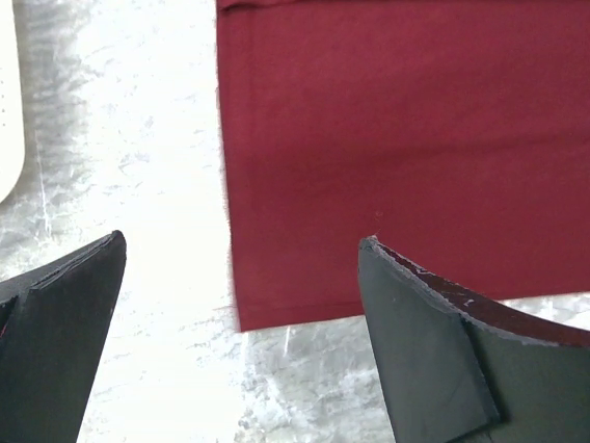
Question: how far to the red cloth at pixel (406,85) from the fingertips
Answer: About 23.6 cm.

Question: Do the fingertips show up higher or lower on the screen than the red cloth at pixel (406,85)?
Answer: Lower.

